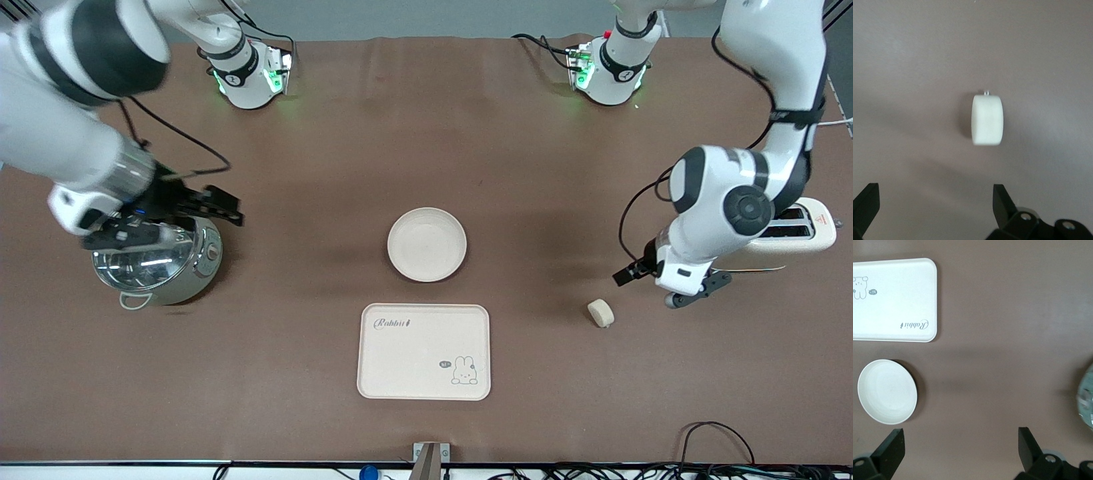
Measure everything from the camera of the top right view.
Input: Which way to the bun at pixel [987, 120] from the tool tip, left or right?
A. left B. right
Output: B. right
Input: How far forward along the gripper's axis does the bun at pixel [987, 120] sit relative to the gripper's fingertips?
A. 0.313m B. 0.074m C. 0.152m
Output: B. 0.074m
